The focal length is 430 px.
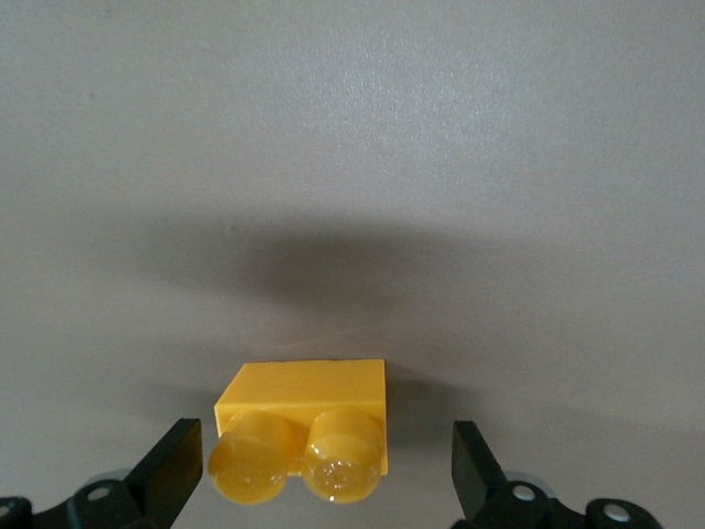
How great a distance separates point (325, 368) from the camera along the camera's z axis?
0.587 ft

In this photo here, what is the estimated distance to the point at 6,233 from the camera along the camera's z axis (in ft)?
0.588

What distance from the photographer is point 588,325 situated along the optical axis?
17.9cm

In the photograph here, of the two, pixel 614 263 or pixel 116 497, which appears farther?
pixel 614 263

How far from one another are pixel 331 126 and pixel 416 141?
3.4 centimetres

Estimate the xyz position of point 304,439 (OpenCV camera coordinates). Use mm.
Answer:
(-18, 60, 151)

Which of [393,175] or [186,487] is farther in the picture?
[393,175]

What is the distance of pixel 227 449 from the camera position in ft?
0.452

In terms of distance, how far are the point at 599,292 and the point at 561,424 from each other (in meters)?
0.062

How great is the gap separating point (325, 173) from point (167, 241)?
72mm

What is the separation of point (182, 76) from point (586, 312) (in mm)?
188

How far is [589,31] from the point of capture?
6.06 inches

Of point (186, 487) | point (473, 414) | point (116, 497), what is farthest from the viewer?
point (473, 414)

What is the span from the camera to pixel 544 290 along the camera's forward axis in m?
0.176

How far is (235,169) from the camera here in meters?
0.170

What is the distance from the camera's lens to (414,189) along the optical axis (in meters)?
0.169

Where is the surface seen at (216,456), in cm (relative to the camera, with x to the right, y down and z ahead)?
(-4.5, 6.1, 13.8)
